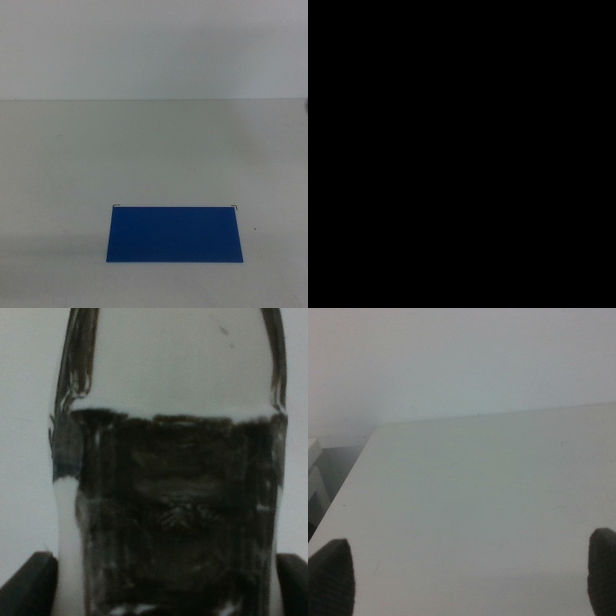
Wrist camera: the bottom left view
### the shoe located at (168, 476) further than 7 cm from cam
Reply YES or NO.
YES

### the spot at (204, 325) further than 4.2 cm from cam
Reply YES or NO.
YES

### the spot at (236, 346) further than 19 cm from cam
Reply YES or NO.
NO

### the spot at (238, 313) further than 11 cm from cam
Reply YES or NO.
YES

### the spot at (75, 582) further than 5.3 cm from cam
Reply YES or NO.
YES

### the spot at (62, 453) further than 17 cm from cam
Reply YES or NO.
NO

